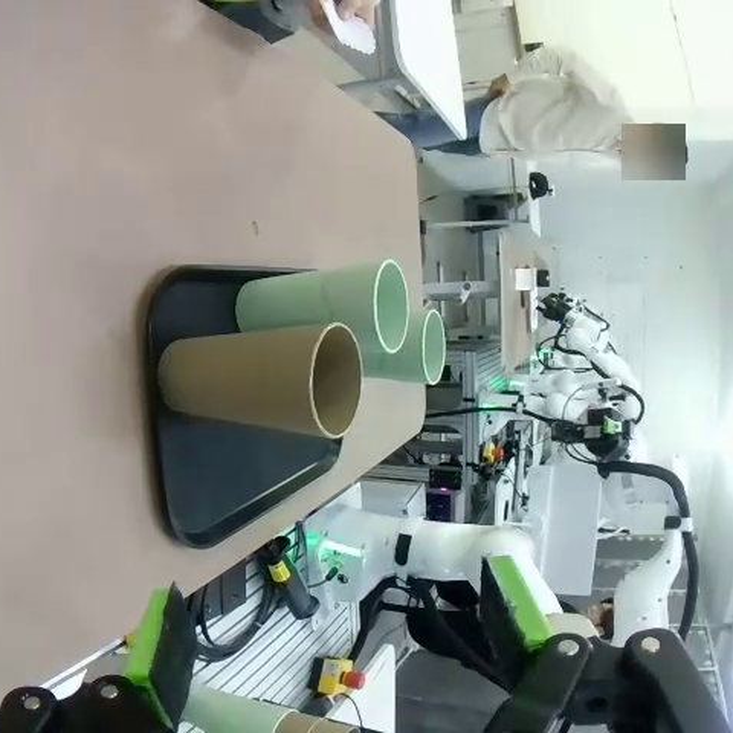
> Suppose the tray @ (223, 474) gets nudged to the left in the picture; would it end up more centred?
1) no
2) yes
1
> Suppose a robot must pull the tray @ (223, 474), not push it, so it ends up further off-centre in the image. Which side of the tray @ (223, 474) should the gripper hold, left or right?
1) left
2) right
1
